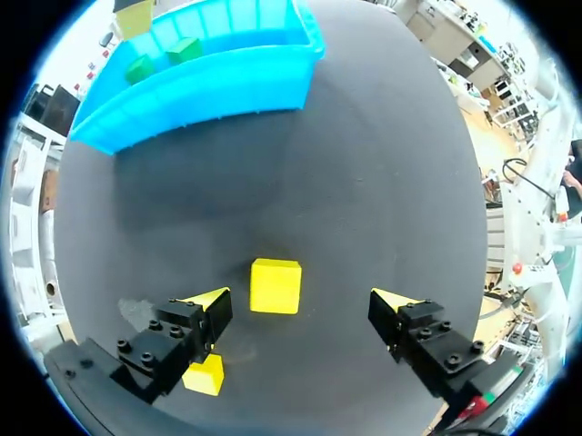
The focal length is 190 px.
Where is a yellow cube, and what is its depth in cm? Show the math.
Location: (275, 286)
Endpoints: (250, 285), (300, 287)
Size in pixels = sqrt((300 - 250)^2 + (287 - 285)^2) = 50 px
Physical size: about 3.0 cm
Depth = focal length * physical size / size in pixels = 190 * 3.0 / 50 = 11.4 cm
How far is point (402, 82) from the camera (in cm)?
16.7
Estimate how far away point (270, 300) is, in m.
0.108
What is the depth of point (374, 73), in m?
0.163
